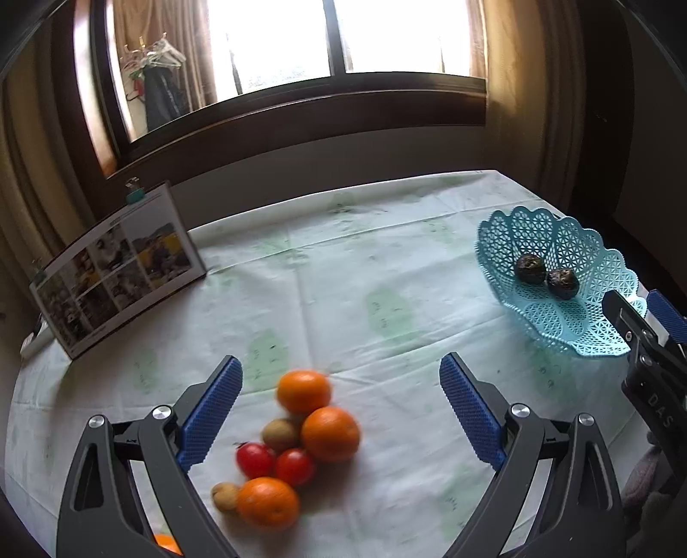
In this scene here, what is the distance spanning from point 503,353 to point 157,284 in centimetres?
39.8

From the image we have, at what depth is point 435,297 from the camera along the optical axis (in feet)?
0.821

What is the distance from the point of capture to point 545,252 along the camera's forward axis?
0.245 metres

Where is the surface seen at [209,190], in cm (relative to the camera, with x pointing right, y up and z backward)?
(-35.2, 24.6, -60.4)

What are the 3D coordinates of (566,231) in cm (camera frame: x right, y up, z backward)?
(27.3, 6.4, -23.1)

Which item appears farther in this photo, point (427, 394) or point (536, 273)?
point (536, 273)

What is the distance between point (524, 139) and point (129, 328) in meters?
0.989

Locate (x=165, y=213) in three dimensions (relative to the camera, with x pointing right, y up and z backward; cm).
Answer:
(-22.2, 8.9, -26.9)

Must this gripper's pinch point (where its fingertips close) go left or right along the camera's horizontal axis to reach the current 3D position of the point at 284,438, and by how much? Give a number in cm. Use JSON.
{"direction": "left", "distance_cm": 4.0}

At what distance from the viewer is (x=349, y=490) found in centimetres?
13.9

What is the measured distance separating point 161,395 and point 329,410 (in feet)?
0.586

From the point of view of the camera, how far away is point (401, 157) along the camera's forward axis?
66.9cm

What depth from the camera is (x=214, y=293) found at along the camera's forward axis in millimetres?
292

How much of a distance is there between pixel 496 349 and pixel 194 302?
1.077ft

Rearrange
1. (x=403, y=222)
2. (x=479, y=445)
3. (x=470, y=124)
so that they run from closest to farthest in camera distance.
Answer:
(x=479, y=445) < (x=403, y=222) < (x=470, y=124)

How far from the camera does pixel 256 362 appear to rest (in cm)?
22.2

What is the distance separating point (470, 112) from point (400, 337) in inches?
30.09

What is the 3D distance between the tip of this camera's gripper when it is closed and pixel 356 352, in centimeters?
9.3

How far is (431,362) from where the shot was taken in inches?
7.98

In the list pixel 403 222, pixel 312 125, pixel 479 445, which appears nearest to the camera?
pixel 479 445

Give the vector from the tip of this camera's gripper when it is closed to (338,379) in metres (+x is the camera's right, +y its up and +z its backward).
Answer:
(-0.003, -0.042, -0.073)

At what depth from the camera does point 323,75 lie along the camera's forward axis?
0.580 metres

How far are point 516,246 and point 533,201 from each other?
216 mm

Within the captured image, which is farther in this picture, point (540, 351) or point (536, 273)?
point (536, 273)

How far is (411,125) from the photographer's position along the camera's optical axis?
616 mm

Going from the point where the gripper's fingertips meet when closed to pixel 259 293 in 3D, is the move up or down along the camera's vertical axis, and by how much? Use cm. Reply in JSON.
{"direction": "up", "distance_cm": 2.5}

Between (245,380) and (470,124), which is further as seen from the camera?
(470,124)
